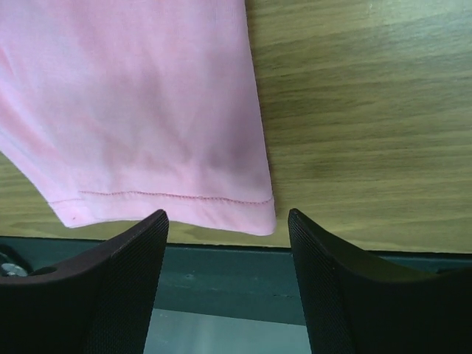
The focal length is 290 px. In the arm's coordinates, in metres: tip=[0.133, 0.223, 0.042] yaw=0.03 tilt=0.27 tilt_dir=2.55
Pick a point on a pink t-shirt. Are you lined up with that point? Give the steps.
Pink t-shirt: pixel (130, 114)
Going straight down, the gripper lands at: (239, 177)
Gap right in the image: about -0.060 m
Gap up in the image: about 0.036 m
Image right, in the arm's axes = (cos(yaw), sin(yaw)) = (cos(0.03), sin(0.03)) = (1.000, 0.030)
Image up, in the arm's axes = (-sin(yaw), cos(yaw)) = (-0.030, 1.000)
Move = gap right * image right + gap up * image up = -0.060 * (1.000, 0.030) + 0.036 * (-0.030, 1.000) = (-0.061, 0.034) m
Target = tip + move = (0.133, 0.223) + (-0.061, 0.034) = (0.072, 0.257) m
Distance to move = sqrt((-0.061)^2 + 0.034^2) = 0.070 m
Lined up (within 0.02 m)? 0.070 >= 0.02, so no
